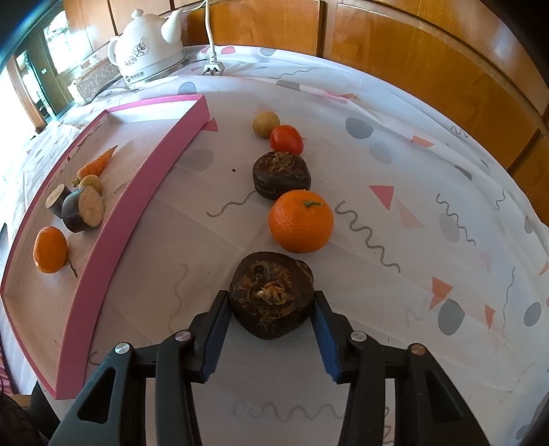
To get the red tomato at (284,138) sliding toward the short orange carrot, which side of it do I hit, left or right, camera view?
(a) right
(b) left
a
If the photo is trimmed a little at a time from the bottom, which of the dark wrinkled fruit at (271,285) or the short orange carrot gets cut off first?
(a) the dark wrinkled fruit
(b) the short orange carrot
a
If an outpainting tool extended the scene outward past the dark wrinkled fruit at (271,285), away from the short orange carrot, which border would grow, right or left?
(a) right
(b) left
a
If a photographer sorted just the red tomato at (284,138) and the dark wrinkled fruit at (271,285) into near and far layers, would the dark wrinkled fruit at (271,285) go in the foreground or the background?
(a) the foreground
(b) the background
a
